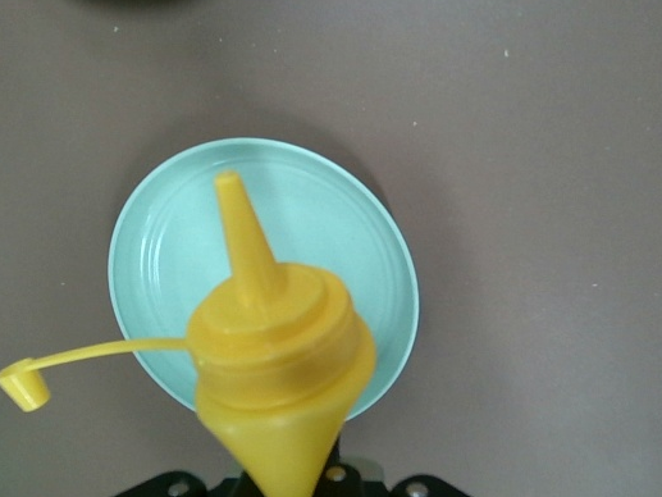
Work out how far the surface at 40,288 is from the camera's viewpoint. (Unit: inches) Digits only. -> 14.5
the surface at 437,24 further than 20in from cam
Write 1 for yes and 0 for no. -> 0
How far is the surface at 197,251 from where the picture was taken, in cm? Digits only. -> 32.9
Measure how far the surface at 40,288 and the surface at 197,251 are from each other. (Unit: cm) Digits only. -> 13.5
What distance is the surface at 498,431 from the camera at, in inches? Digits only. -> 13.5
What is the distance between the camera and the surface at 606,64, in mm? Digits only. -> 263
